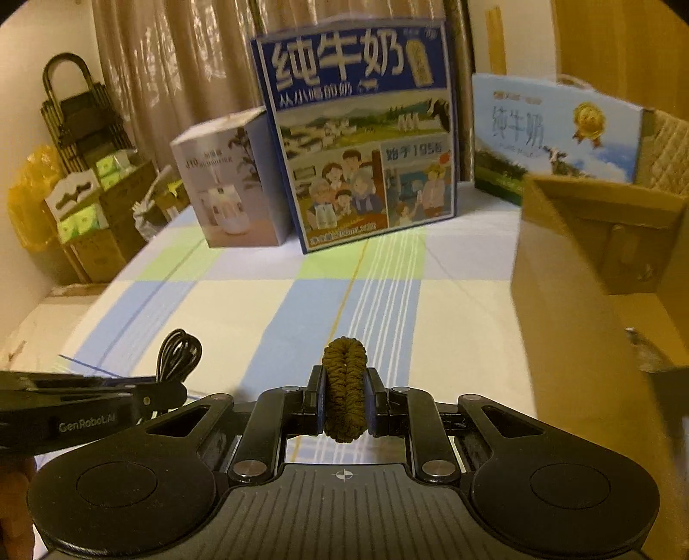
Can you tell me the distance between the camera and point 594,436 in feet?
0.339

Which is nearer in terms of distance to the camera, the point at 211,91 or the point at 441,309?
the point at 441,309

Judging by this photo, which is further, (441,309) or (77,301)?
(77,301)

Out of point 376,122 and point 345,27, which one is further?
point 376,122

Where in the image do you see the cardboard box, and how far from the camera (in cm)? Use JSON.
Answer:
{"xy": [603, 241], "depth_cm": 23.0}

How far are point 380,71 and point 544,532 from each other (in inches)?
14.97

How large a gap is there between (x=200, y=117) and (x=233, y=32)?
1.510ft

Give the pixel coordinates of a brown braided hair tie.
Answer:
[345,388]

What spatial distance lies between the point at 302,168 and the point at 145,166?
1123 millimetres

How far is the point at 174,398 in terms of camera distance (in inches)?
7.95

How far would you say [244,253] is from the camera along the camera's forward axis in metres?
0.441

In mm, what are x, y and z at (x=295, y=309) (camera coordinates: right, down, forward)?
(-50, 11, 337)

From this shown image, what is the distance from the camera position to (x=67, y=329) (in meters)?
0.856

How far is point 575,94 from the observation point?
0.253 m

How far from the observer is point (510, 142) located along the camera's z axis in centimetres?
38.6

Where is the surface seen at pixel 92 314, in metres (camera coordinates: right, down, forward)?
(-0.396, 0.026, 0.396)

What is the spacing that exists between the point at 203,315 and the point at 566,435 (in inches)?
14.37

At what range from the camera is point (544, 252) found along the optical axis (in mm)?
191

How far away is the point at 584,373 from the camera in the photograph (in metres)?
0.125
